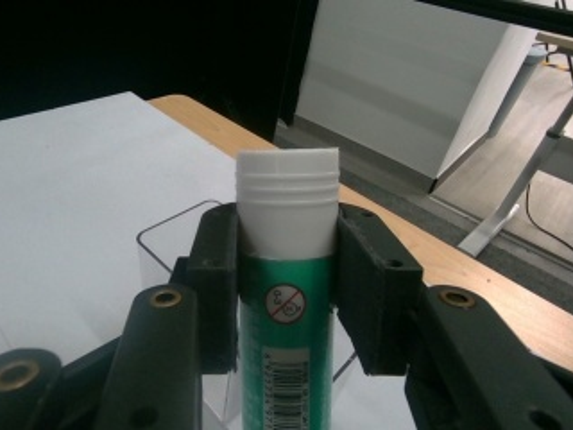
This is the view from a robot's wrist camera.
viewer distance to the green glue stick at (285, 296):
91 millimeters
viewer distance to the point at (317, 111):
1925 millimeters
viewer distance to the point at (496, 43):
1377 millimeters
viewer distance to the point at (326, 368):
100 millimeters
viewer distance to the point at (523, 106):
2892 millimeters
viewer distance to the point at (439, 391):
70 millimeters
